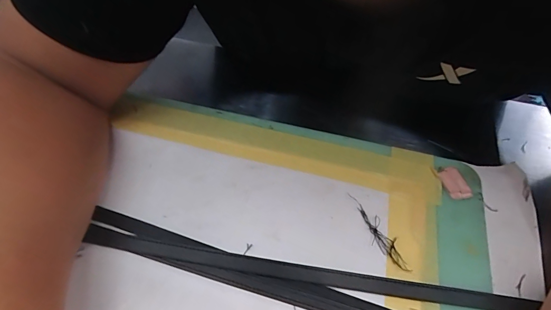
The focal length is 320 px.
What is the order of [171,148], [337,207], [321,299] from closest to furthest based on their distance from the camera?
[321,299], [337,207], [171,148]

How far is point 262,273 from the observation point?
24.4 centimetres

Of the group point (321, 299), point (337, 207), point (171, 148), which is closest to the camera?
point (321, 299)

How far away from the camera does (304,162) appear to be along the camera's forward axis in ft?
1.022

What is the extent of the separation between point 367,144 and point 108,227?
24.7cm

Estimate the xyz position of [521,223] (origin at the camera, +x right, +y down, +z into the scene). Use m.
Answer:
(0.211, 0.059, 0.275)

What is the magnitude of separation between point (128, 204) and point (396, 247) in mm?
233

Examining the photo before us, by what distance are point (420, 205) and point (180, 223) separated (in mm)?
212

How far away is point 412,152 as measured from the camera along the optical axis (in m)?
0.316

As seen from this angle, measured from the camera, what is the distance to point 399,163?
1.018ft

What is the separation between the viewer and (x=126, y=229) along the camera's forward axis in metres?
0.261

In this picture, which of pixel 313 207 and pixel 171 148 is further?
pixel 171 148

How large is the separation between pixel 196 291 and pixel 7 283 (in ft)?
0.377

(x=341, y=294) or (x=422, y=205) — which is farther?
(x=422, y=205)

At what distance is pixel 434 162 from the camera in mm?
309

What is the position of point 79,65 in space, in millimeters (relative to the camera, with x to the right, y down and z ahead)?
(-165, -76, 270)

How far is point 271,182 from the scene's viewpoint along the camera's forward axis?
0.300 meters

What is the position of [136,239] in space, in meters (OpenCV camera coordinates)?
(-0.112, 0.068, 0.259)

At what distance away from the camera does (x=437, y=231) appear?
0.892 feet

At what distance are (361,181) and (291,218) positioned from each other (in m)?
0.077

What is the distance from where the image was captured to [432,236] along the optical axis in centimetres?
26.9

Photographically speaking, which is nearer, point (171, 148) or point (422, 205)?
point (422, 205)

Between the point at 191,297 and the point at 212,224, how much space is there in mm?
60
